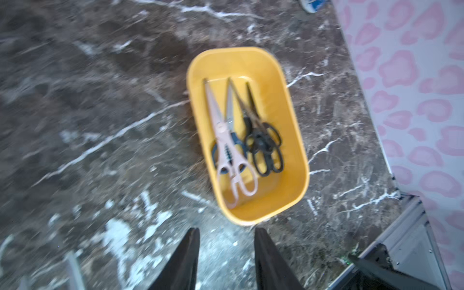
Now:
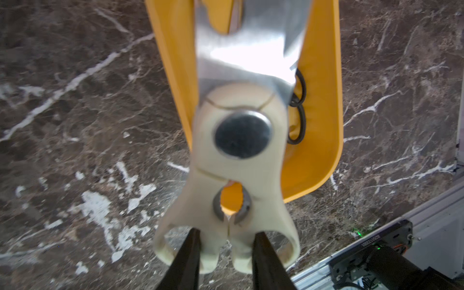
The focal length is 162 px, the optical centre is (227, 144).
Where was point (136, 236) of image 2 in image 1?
[147, 268]
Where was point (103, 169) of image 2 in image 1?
[130, 198]
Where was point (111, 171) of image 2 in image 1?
[136, 200]
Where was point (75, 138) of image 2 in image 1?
[113, 171]
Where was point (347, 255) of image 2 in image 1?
[342, 284]
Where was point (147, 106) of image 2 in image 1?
[171, 147]
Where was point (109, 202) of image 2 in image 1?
[129, 230]
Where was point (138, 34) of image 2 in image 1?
[170, 102]
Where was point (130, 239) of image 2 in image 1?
[141, 272]
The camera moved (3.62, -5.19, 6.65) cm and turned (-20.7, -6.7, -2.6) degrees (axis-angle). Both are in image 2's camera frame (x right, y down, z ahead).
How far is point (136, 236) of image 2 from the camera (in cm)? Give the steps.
Same point in image 1: (147, 268)
Lens distortion: small, but non-square pixels can throw off triangulation
Depth by eye ≈ 22.4 cm
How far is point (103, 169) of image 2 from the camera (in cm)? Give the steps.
Same point in image 1: (130, 198)
Lens distortion: small
Corrected for the turn = (130, 198) rotated by (20.7, 6.7, 2.6) degrees = (157, 133)
Shift in x = 157 - 103 = 54 px
Pixels from centre = 157 - 227 = -70 px
Depth = (focal length · move right - pixels from centre · move ahead) / shift = (162 · 3.62 - (-70) · 6.65) / 54 = (586.44 - (-465.5)) / 54 = 1051.94 / 54 = 19.5 cm
